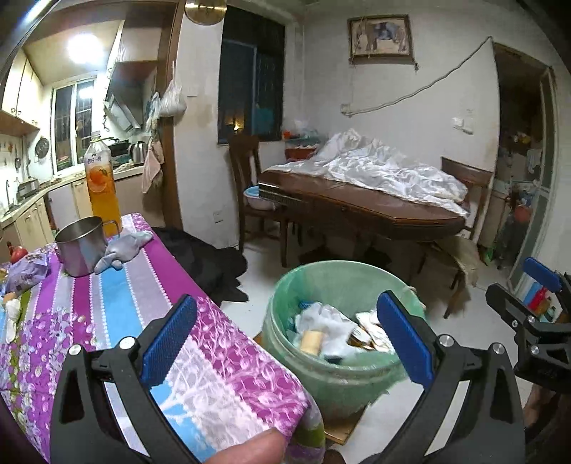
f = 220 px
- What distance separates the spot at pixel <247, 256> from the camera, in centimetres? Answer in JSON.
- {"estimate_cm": 178.6}
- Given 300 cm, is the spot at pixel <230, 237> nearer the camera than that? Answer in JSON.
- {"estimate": true}
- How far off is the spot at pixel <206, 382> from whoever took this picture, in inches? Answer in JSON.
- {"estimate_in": 7.5}
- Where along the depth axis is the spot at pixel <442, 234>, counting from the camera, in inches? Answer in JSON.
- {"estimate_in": 24.8}
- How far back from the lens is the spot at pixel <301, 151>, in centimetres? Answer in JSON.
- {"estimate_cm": 188.4}
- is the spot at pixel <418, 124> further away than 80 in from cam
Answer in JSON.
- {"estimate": false}
